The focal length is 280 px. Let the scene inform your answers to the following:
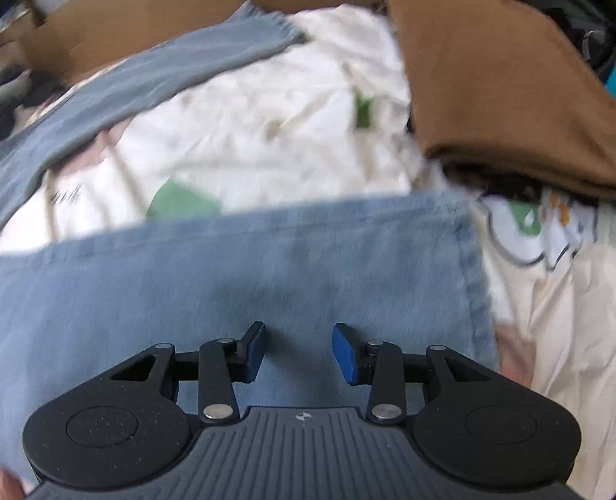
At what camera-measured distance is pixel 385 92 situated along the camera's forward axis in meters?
0.23

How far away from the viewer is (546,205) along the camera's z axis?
17.3 cm

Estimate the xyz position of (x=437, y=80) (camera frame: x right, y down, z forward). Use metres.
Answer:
(0.090, -0.126, 0.152)

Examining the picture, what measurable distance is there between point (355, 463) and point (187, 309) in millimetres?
148

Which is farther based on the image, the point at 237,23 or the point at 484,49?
the point at 237,23

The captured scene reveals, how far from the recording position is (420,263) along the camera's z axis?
16.3cm

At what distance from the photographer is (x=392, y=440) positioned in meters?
0.05

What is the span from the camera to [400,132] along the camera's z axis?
206 mm

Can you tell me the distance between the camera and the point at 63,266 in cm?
18.5

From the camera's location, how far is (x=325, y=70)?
241mm

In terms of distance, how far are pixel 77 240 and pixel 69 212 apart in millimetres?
66

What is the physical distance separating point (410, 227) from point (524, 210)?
0.10 metres

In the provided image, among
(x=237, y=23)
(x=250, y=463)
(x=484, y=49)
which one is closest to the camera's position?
(x=250, y=463)

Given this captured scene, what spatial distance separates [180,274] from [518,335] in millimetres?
217

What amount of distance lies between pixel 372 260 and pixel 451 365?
3.70 inches

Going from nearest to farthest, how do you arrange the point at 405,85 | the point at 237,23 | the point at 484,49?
the point at 484,49, the point at 405,85, the point at 237,23

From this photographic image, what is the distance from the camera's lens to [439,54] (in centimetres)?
15.2

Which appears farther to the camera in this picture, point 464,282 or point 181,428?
point 464,282

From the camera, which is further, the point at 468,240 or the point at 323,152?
the point at 323,152

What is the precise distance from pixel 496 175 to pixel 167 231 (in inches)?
9.45

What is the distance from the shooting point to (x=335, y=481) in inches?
1.54

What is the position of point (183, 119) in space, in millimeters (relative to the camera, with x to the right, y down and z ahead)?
(-125, -149, 248)

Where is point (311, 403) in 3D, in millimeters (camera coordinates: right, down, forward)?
(3, 76, 145)
